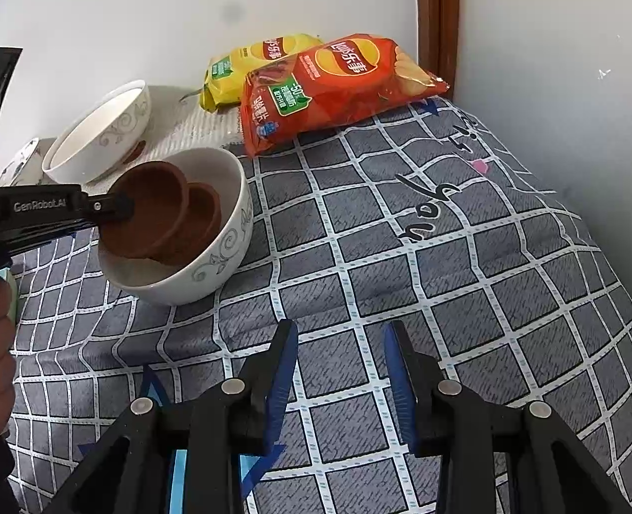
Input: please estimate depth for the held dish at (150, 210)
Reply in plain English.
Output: The held dish at (150, 210) sits about 19.2 cm away.
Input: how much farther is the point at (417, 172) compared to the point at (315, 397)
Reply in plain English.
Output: I'd say 7.2 cm.
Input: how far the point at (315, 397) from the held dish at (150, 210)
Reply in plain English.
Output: I'd say 16.2 cm.
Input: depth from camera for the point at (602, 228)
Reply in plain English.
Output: Roughly 22.9 cm.
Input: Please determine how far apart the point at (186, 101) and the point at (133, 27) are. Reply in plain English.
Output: Best guess: 16.3 cm.
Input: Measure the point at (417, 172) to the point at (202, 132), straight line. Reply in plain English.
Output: Somewhere around 25.6 cm.
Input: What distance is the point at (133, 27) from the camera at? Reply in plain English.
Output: I'd estimate 30.5 cm.
